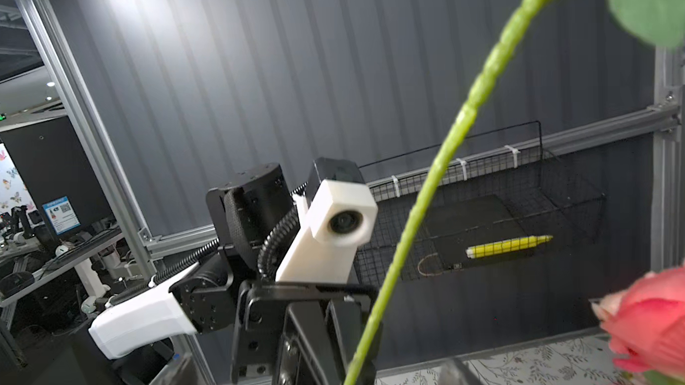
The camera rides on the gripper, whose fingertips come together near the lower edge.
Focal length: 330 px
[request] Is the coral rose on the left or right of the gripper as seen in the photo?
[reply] Right
